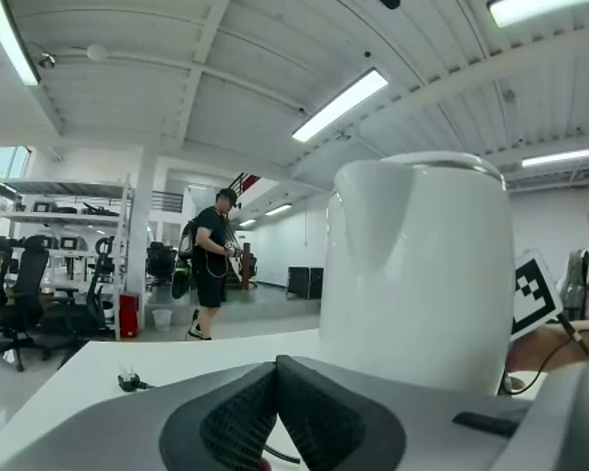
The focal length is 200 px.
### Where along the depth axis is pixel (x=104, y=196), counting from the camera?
1.991 metres

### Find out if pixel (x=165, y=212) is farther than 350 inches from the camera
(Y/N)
N

